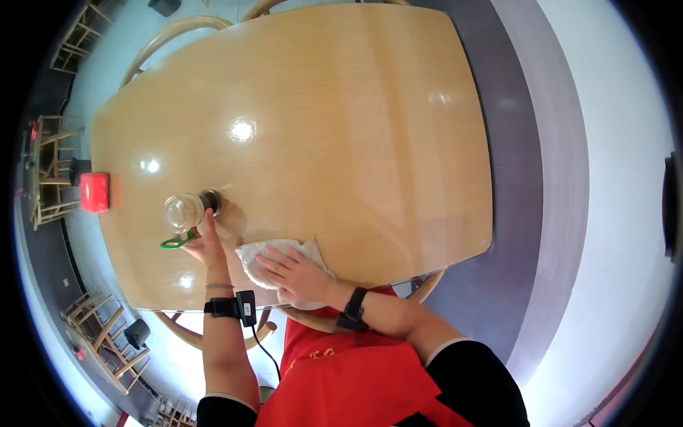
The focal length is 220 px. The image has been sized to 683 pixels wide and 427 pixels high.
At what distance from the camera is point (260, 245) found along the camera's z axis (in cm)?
42.2

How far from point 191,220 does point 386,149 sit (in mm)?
1005

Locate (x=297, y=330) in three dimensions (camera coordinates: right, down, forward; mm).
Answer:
(-148, 364, 559)

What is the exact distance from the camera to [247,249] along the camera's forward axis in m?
0.420

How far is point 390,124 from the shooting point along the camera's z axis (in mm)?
1029

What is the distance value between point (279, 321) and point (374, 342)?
751 mm

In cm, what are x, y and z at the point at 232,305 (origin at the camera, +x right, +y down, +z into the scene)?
(-21.0, 18.1, 33.0)

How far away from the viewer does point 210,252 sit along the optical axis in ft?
1.112

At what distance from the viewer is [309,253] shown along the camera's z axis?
0.433 m

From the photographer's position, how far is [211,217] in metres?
0.336

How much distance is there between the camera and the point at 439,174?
0.779 meters

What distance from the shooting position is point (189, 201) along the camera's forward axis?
0.920ft

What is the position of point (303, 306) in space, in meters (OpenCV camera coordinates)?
(-0.098, 0.221, 0.442)

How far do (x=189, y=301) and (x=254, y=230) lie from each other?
0.335 m

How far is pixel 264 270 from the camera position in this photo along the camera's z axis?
423 millimetres
